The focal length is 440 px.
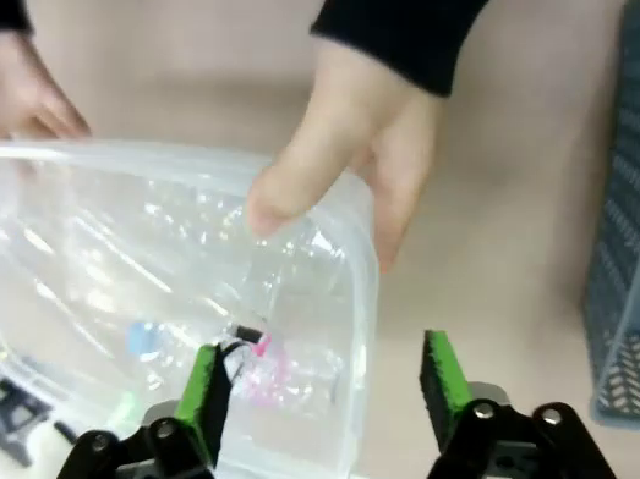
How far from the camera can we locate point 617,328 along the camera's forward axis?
228 mm

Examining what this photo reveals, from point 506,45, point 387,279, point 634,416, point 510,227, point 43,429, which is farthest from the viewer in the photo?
point 43,429

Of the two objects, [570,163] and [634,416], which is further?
[570,163]

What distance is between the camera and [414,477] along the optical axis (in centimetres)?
48.4

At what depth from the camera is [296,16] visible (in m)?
0.336

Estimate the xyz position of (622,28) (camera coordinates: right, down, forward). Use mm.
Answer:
(231, -163, 256)

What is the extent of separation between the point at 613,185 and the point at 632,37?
0.113 m

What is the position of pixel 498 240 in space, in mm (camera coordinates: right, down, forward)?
(150, 0, 353)

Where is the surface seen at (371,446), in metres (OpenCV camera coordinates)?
(0.062, 0.245, 0.485)

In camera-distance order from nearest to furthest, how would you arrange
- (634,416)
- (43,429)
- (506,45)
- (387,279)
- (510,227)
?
(634,416), (506,45), (510,227), (387,279), (43,429)

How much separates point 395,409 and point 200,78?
0.392m

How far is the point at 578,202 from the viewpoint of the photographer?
0.319 metres

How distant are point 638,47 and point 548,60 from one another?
0.249 feet

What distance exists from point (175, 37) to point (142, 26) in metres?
0.044

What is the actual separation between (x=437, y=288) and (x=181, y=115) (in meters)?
0.291

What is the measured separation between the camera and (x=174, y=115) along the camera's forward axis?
40.7 cm

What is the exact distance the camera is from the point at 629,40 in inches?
9.53

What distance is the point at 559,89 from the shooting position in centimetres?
29.3

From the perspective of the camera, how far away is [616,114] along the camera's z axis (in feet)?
0.926

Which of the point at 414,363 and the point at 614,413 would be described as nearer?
the point at 614,413

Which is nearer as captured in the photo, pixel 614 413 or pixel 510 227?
pixel 614 413

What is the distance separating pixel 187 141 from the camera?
413mm

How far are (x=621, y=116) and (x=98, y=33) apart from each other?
49.5cm
